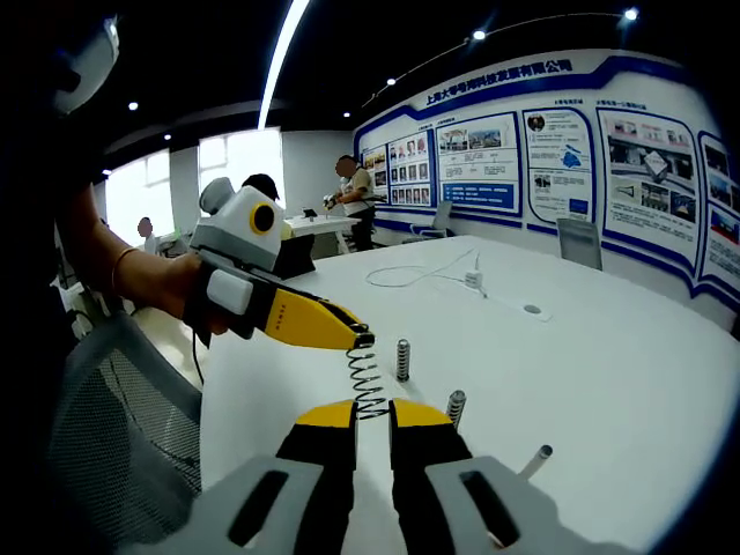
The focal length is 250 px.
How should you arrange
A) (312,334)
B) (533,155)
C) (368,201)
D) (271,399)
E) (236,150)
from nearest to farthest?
1. (312,334)
2. (271,399)
3. (533,155)
4. (368,201)
5. (236,150)

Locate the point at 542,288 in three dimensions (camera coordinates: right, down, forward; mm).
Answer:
(444, 7, 532)

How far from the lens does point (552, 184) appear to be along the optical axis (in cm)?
156.4

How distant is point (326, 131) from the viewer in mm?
4134

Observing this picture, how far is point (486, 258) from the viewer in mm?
817

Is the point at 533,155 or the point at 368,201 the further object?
the point at 368,201

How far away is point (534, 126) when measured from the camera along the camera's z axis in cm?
147.8

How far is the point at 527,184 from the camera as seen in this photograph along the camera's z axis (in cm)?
179.0

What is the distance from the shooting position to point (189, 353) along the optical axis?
1603mm

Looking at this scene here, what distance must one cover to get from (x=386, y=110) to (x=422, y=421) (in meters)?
4.318

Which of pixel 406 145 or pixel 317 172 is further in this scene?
pixel 317 172

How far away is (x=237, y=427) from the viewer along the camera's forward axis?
213 mm

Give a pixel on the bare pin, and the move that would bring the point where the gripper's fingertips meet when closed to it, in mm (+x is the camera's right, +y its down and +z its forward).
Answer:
(533,463), offset (119, 76, -6)

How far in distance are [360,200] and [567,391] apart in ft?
8.729

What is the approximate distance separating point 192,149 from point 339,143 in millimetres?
2983

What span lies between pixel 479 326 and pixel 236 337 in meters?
0.449

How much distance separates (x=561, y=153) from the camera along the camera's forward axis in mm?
1365

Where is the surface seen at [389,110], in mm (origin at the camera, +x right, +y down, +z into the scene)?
(232, -2835, 3191)
